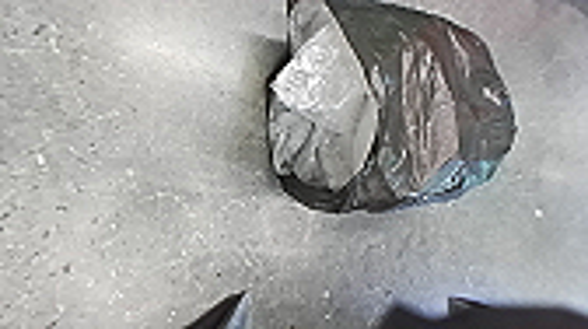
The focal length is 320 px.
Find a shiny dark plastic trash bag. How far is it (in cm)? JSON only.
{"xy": [393, 131], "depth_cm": 33.2}
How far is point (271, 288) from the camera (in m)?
0.501
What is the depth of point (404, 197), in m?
0.363
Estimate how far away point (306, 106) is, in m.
0.367
